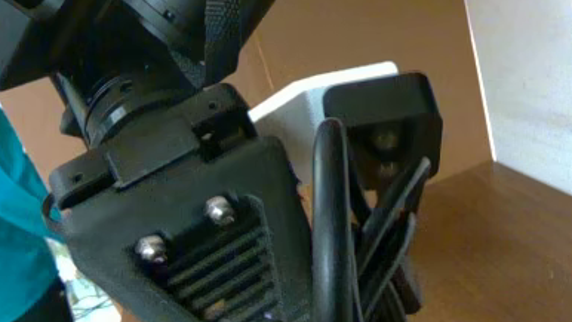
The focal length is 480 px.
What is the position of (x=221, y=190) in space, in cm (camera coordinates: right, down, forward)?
(-1.7, 0.8, 13.8)

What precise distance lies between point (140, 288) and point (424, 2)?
0.866m

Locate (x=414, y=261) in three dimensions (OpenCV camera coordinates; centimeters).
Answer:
(20.8, 16.3, 75.2)

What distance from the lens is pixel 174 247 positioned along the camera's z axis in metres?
0.137

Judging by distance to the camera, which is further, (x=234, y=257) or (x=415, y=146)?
(x=415, y=146)

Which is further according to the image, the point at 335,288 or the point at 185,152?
the point at 185,152

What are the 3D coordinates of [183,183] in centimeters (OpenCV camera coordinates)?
(-2.8, 0.6, 13.9)

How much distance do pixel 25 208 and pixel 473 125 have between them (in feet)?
2.701

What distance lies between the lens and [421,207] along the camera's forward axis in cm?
91.2

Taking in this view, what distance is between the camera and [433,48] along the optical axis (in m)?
0.904

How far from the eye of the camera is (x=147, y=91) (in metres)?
0.194

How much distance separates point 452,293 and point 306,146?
56.1 centimetres

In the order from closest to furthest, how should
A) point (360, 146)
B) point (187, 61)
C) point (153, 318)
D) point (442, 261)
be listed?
point (153, 318) → point (360, 146) → point (187, 61) → point (442, 261)

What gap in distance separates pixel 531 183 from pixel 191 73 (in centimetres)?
82.9

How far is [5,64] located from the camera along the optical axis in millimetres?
198

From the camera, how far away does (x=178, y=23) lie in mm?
200

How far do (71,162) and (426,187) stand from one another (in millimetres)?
905

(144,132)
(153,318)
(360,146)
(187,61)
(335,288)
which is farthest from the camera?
(187,61)

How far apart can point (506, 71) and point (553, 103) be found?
0.412 feet

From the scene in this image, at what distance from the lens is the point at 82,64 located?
0.215m

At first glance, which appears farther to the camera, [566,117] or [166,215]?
[566,117]

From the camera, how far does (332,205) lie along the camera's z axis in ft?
0.296

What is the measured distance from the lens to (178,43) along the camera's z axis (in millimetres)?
202
